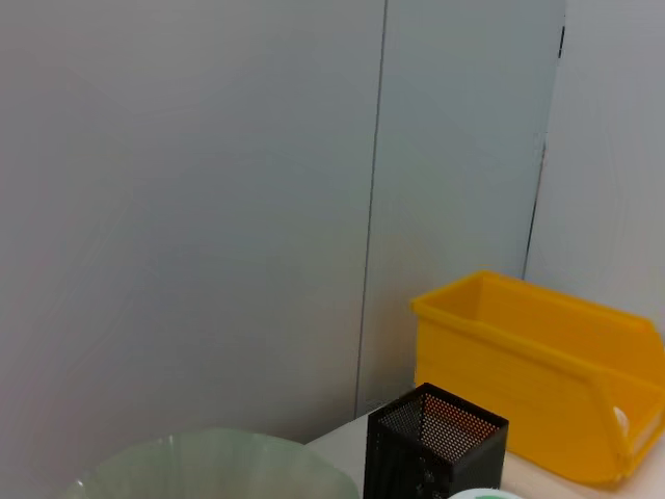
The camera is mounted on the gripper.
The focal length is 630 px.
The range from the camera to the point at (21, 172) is 15 inches.
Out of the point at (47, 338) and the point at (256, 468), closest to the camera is the point at (47, 338).
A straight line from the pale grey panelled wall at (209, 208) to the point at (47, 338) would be 6 inches long.
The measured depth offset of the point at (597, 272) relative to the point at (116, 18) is 20 inches.
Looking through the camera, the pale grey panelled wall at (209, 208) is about 19 inches away.
